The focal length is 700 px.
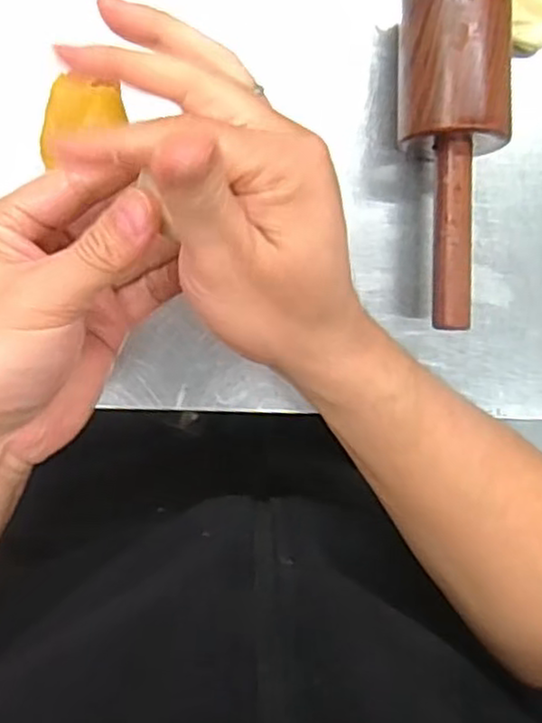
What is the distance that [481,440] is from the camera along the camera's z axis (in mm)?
307

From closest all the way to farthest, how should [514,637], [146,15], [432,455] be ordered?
[146,15] < [432,455] < [514,637]

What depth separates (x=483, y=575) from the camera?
32.8 centimetres

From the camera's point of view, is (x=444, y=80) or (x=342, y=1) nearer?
(x=444, y=80)

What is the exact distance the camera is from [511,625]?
338 mm

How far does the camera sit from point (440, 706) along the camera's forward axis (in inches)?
10.88

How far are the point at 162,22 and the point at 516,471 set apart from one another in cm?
24.1

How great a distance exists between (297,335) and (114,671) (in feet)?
0.442

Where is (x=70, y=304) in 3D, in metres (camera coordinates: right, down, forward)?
(-0.076, -0.022, 0.259)

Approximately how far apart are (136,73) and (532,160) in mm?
285

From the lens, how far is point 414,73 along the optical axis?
376mm

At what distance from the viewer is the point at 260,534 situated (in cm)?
30.6

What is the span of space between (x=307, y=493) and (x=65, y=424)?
0.197 metres

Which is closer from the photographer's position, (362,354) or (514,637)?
(362,354)

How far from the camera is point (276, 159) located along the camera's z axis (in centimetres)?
23.9

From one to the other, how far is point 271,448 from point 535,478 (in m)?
0.176

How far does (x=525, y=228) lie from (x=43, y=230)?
11.60 inches

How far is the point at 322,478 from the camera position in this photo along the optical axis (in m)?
0.449

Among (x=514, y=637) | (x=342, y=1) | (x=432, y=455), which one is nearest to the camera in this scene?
(x=432, y=455)

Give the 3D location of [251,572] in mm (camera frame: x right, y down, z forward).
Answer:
(-8, 83, 281)

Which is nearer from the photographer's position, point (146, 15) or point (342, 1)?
point (146, 15)

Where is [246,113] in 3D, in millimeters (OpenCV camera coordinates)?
(-9, -92, 253)

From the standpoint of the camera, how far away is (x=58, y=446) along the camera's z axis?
11.63 inches
